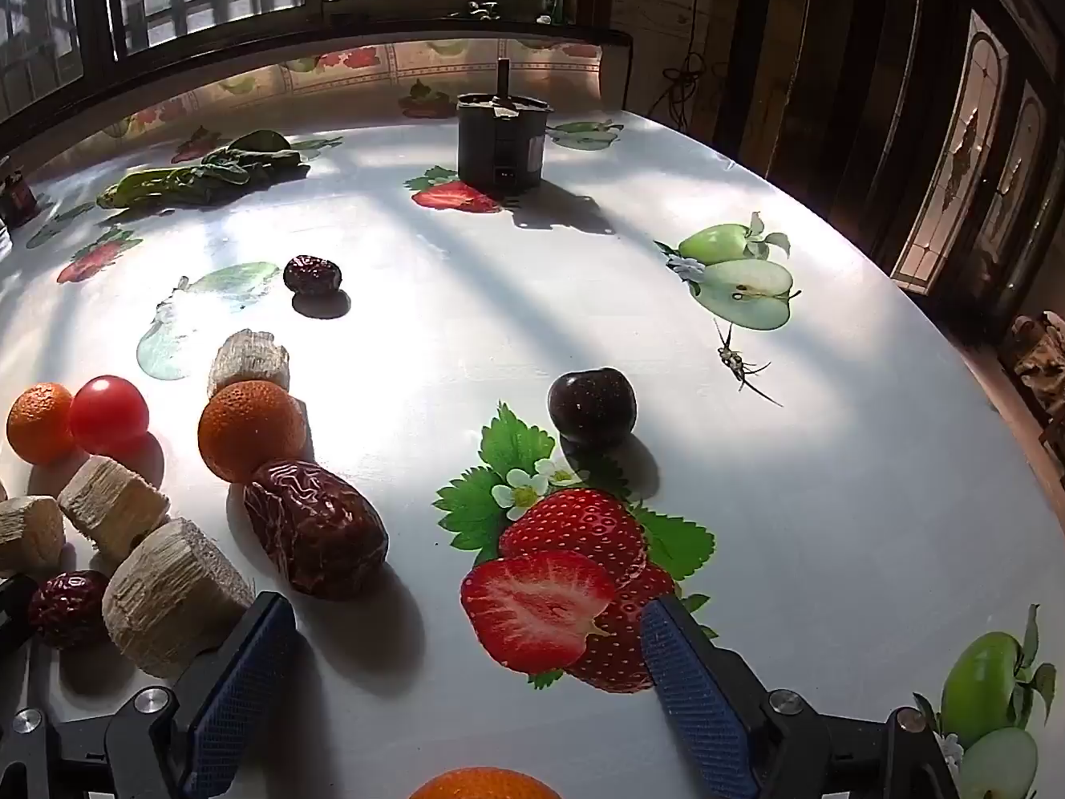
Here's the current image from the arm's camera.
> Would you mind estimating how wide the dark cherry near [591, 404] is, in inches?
1.0
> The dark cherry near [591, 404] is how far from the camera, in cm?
13.8
